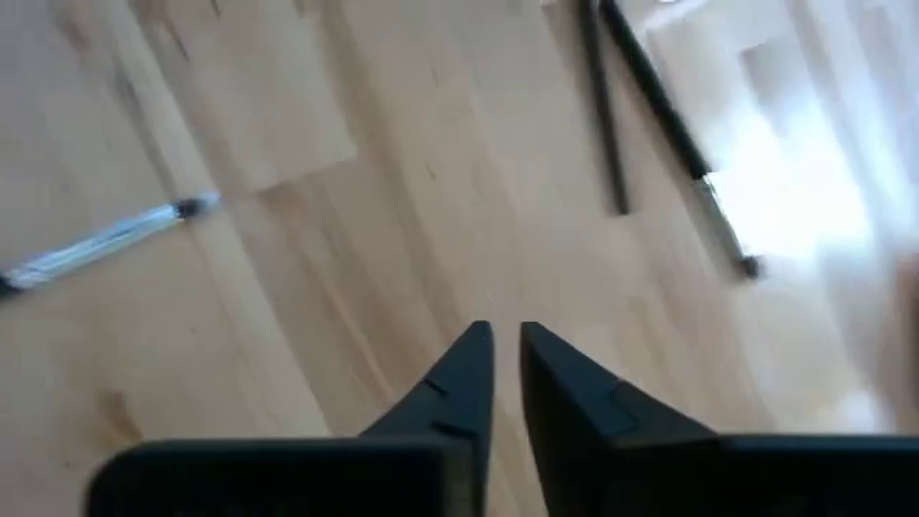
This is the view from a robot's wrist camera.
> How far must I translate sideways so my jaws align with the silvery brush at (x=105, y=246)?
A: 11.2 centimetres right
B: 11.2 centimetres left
B
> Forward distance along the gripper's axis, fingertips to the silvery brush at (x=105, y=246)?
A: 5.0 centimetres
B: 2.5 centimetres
B
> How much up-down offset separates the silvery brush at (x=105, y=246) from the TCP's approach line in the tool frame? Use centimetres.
1.4 centimetres up
